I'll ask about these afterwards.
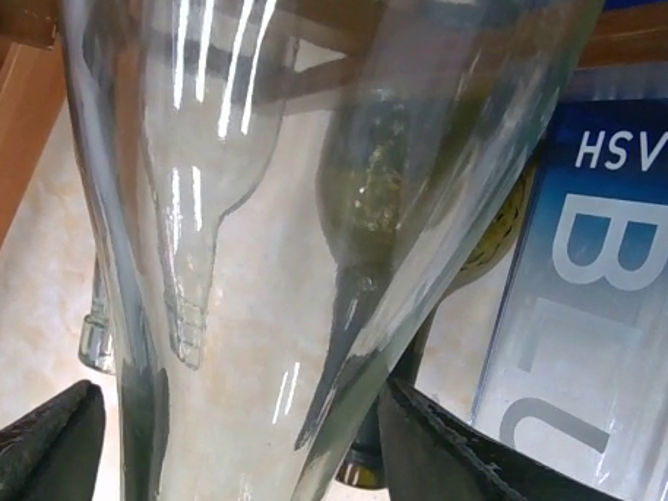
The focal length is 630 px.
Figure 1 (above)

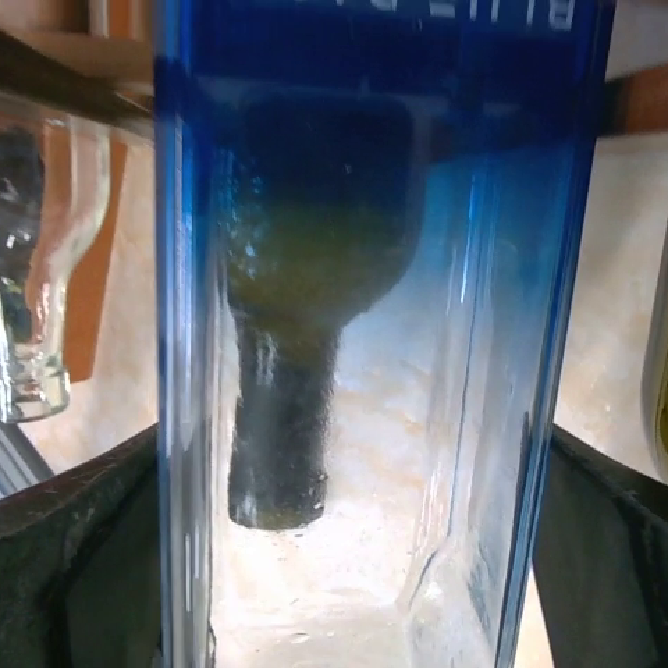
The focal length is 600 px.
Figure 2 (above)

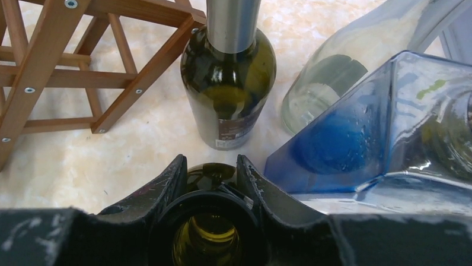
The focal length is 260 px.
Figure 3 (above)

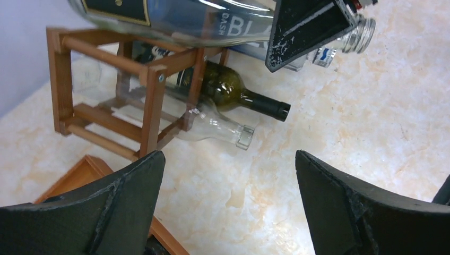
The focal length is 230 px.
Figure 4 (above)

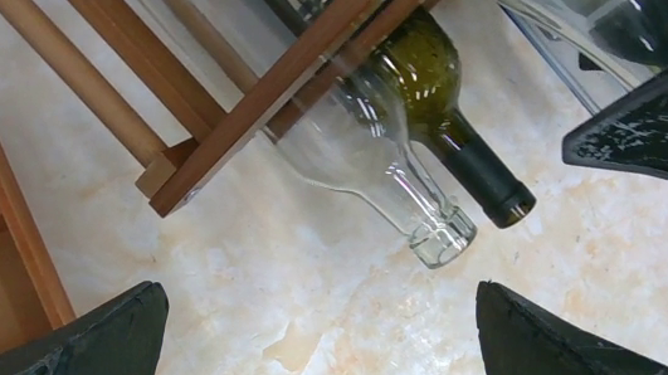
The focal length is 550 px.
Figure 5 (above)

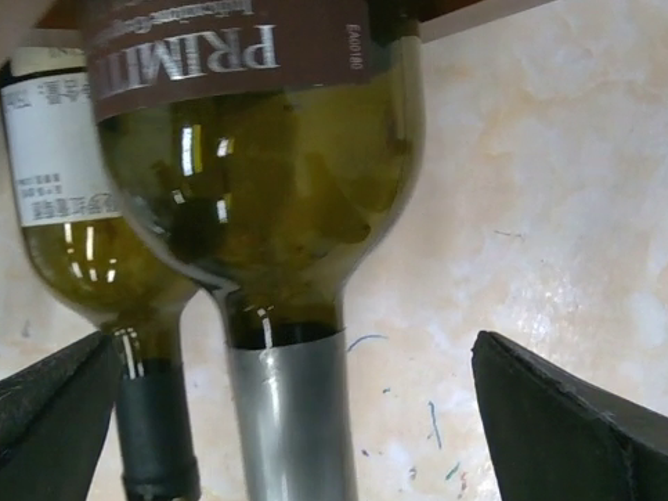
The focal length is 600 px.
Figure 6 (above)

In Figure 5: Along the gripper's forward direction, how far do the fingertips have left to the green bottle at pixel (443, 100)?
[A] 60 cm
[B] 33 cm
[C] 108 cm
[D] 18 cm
D
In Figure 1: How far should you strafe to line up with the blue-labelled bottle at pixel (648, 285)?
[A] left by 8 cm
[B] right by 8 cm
B
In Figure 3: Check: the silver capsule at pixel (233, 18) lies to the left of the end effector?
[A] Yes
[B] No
B
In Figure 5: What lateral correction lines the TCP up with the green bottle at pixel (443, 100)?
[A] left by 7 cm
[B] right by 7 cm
B
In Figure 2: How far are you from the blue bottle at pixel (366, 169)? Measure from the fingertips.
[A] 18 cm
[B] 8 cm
B
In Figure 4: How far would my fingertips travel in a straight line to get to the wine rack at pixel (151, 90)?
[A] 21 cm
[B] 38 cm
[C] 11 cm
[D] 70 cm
C
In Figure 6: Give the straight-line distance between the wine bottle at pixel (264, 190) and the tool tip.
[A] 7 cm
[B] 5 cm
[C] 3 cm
B
